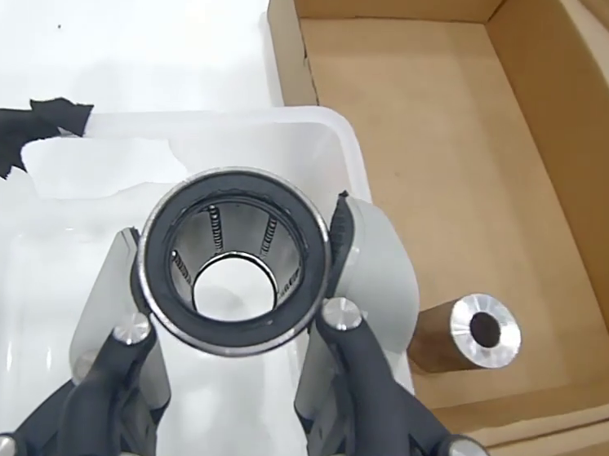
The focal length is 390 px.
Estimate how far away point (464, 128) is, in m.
0.300
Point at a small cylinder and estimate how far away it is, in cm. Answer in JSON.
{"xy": [472, 333], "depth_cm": 20.1}
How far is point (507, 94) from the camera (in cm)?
31.8
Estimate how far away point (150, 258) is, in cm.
10.1
